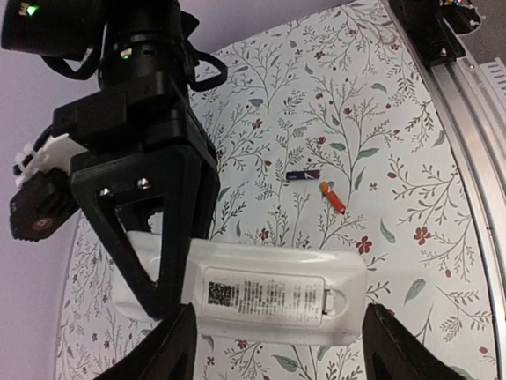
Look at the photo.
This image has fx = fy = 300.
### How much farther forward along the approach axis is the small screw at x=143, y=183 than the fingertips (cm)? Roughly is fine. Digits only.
5

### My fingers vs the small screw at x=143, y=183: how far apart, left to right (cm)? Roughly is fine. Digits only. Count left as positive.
6

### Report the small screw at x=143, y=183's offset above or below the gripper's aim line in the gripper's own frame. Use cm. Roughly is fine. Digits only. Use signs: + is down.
-3

